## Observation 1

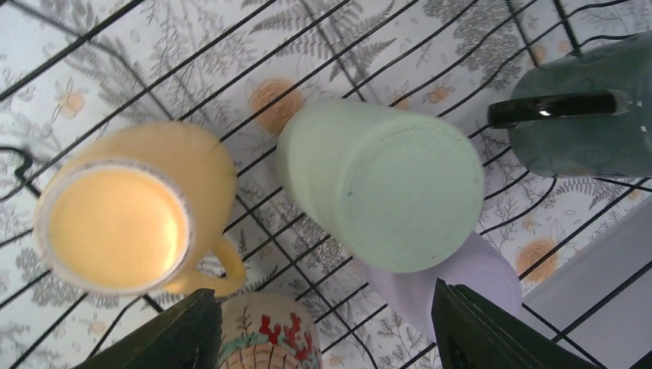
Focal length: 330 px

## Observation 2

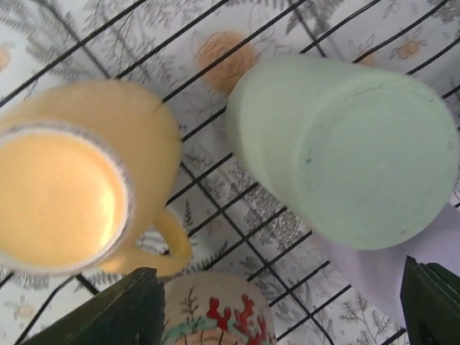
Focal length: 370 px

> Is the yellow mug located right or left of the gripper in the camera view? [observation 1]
left
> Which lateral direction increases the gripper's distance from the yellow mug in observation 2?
right
